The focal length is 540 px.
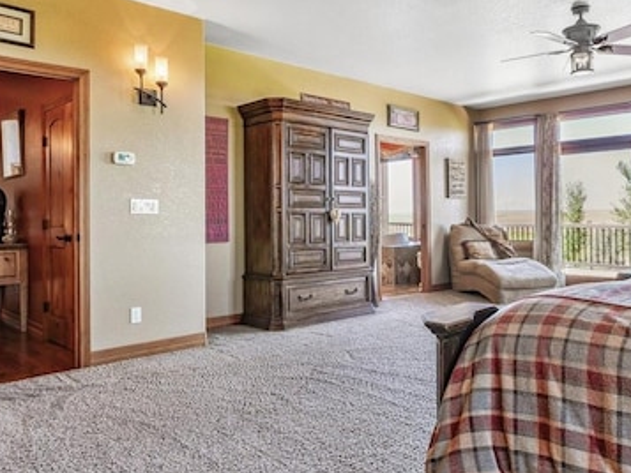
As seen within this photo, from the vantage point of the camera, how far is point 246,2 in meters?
4.31

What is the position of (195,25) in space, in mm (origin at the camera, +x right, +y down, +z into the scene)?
(-956, -1742, 4634)

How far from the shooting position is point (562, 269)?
719cm

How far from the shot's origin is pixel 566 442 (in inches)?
54.0

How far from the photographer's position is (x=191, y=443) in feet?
8.65

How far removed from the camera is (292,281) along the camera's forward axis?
17.4 feet

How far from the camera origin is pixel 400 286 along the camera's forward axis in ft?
26.4

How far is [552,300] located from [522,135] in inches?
265

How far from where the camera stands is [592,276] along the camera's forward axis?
22.5 ft

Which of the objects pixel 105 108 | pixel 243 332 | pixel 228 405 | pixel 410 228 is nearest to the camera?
pixel 228 405

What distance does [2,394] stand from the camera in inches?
142

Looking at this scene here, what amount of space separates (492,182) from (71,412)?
648cm

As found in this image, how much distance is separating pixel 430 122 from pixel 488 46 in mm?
2450

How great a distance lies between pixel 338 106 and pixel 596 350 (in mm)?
4731

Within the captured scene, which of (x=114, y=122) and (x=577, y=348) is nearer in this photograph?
(x=577, y=348)

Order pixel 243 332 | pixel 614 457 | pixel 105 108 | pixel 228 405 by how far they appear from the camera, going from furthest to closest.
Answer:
pixel 243 332
pixel 105 108
pixel 228 405
pixel 614 457

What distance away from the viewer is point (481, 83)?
21.7 feet

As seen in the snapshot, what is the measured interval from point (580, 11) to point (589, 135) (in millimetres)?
3397

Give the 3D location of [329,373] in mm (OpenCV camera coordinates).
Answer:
(115, 932, 3708)

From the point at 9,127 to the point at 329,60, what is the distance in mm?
3330

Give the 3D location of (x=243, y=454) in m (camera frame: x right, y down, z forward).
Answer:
(-0.31, 0.97, 2.48)

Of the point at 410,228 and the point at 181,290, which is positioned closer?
the point at 181,290

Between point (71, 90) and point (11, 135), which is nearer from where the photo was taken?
point (71, 90)
